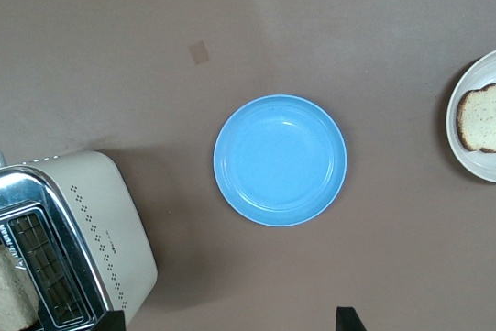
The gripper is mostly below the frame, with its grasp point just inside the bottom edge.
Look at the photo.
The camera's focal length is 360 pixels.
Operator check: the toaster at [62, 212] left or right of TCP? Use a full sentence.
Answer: Relative to my fingers, the toaster at [62, 212] is on my left.
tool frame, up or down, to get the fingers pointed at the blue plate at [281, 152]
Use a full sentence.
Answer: In the gripper frame, pointing straight at the blue plate at [281, 152] requires the gripper to move up.
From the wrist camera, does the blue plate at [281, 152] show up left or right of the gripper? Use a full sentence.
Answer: With the gripper as reference, the blue plate at [281, 152] sits to the right.
